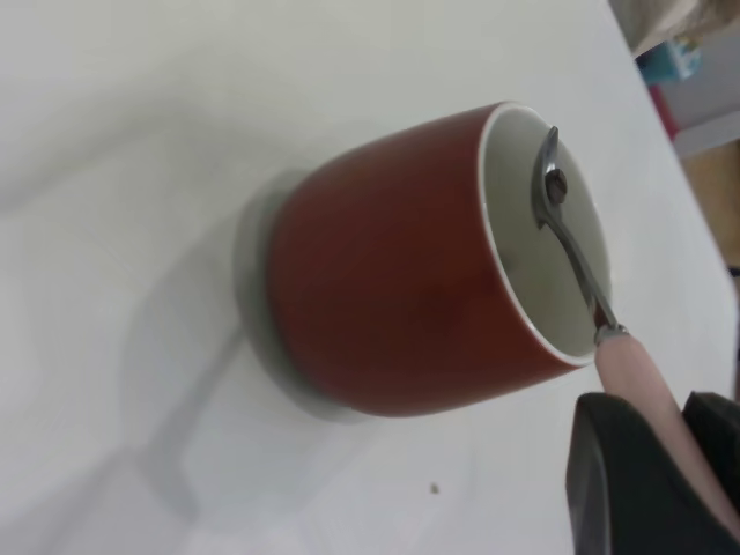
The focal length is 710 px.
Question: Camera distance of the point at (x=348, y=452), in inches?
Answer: approximately 9.8 in

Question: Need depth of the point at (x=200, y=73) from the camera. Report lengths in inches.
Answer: approximately 9.2 in

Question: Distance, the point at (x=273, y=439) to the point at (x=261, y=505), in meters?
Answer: approximately 0.020 m

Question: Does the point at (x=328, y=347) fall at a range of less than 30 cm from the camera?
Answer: yes

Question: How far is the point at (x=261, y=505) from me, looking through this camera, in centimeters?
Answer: approximately 21.5 cm

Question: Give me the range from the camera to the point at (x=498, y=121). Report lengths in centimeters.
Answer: approximately 20.8 cm

